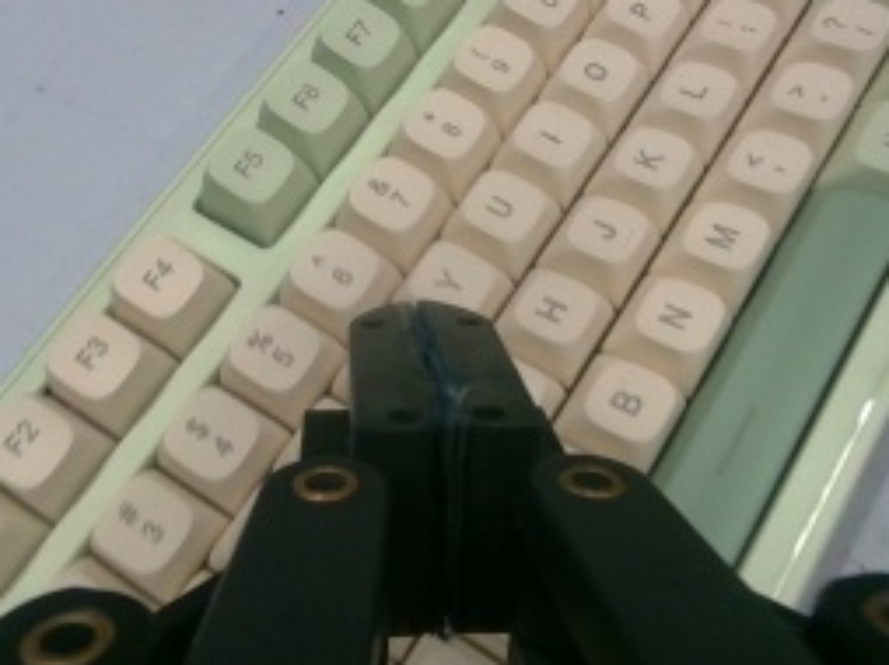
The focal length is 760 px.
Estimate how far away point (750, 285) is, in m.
0.138
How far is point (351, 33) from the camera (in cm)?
15.6
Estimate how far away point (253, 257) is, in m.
0.150
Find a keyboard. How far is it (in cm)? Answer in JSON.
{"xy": [687, 180], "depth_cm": 14.4}
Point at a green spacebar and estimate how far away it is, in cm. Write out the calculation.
Location: (747, 418)
Endpoints: (730, 339), (824, 387)
Apparent size = √((824 − 730)² + (387 − 339)²) = 106 px
Actual size ≈ 1.7 cm
Distance from the camera = focal length × actual size / apparent size = 760 × 1.7 / 106 = 12.2 cm
